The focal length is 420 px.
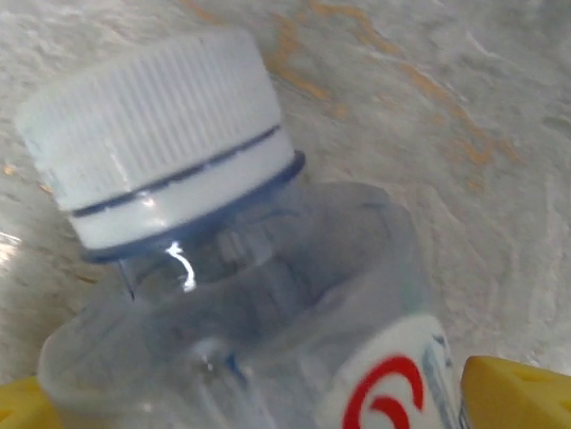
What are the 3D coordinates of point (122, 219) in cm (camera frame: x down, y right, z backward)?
(0.1, -2.8, -7.0)

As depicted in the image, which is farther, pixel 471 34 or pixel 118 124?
pixel 471 34

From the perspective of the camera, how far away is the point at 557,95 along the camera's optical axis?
0.095 metres

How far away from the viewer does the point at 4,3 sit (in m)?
0.072

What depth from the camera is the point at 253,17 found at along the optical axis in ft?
0.261

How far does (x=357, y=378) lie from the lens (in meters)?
0.073

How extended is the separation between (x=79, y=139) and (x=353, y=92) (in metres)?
0.053

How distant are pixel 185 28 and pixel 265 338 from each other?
59 millimetres

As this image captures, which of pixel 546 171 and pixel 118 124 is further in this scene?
pixel 546 171

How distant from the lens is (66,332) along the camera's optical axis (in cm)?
8.5

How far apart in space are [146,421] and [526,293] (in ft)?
0.314

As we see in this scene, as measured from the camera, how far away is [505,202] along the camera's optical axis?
9.9cm

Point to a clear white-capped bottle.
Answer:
(249,320)

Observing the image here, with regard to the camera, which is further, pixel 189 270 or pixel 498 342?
pixel 498 342

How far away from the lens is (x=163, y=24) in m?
0.077

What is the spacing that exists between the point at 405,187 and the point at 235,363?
5.4cm

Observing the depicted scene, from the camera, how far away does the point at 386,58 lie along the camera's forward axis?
0.086 metres

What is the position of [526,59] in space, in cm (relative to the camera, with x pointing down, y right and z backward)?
(-3.4, 5.3, -9.1)
